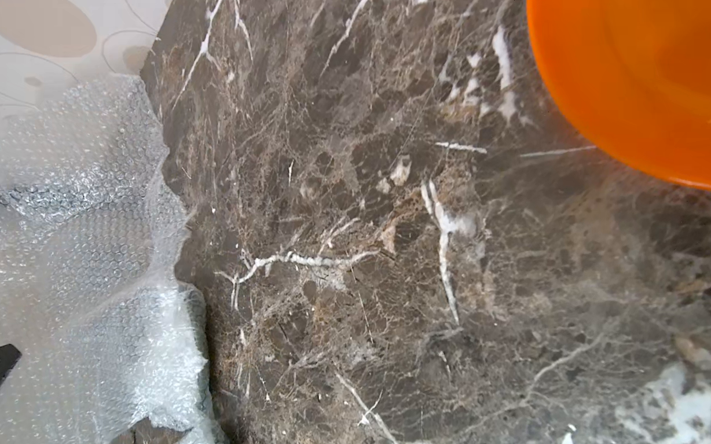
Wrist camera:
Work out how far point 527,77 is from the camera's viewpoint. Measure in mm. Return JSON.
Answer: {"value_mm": 168}
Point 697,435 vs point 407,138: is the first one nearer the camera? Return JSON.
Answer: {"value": true}
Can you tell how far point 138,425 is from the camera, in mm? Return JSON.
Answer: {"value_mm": 603}
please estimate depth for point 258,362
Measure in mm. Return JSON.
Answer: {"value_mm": 335}
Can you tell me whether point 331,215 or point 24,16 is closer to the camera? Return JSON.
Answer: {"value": "point 331,215"}
